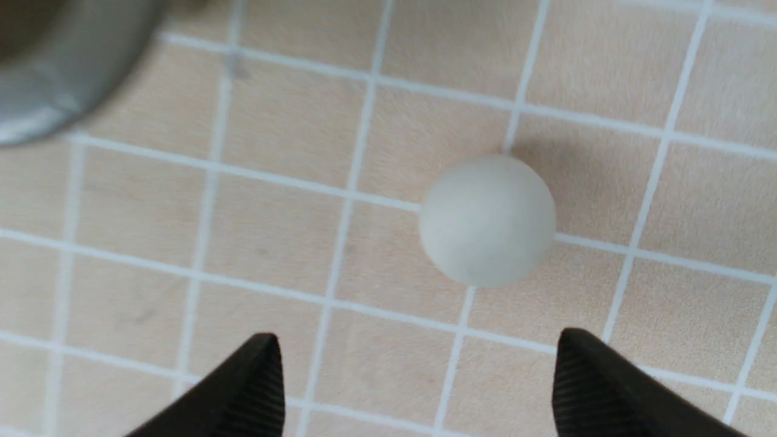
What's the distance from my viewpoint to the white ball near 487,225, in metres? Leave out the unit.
0.149
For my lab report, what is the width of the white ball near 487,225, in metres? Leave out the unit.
0.038
